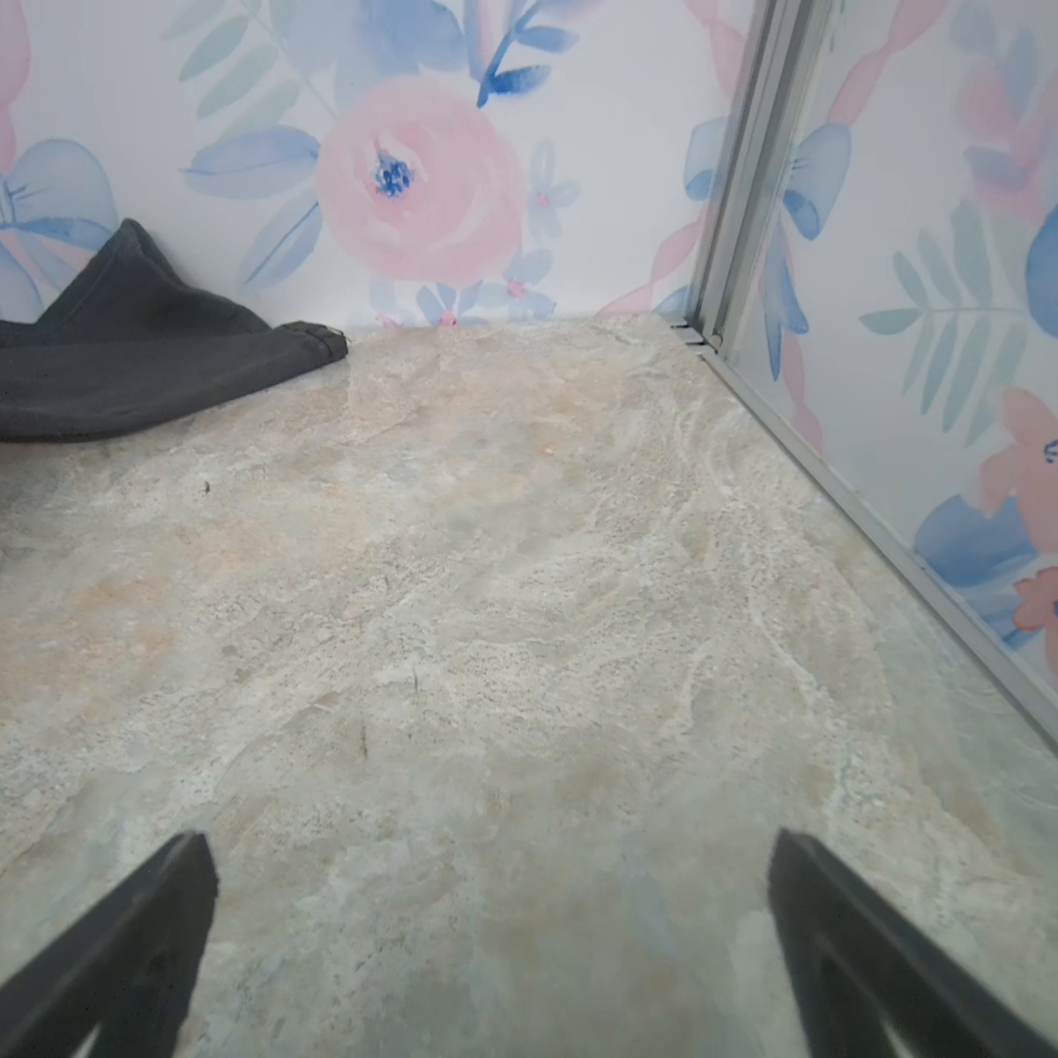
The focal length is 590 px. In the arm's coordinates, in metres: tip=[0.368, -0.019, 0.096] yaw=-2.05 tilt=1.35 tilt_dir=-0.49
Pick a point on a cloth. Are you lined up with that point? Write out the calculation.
Cloth: at (140, 350)
Where the gripper would land if lowered straight down: (480, 1021)
Offset right in the picture ≈ -0.222 m
Offset up in the picture ≈ 0.327 m
Picture right, in the arm's axes = (cos(yaw), sin(yaw)) = (cos(-2.05), sin(-2.05)) = (-0.461, -0.887)
Picture up, in the arm's axes = (-sin(yaw), cos(yaw)) = (0.887, -0.461)
Move = offset right · picture right + offset up · picture up = -0.222 · (-0.461, -0.887) + 0.327 · (0.887, -0.461) = (0.392, 0.046) m
Target = tip + move = (0.368, -0.019) + (0.392, 0.046) = (0.760, 0.027) m
Distance to move = √(0.392² + 0.046²) = 0.395 m
Lined up (within 0.02 m)? 0.395 ≥ 0.02, so no
